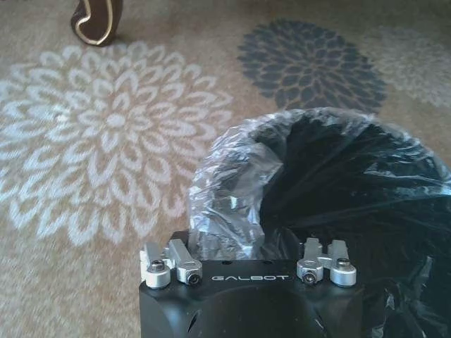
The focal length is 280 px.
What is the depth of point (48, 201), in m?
0.401
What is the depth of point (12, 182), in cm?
40.5
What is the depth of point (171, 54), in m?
0.605
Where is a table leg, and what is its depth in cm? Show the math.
Position in the image: (94, 20)
Edges: (70, 23), (118, 23)
Apparent span = 118 - 70 = 48 px
Physical span ≈ 9.2 cm
Depth = focal length × physical span / apparent span = 280 × 9.2 / 48 = 53.7 cm
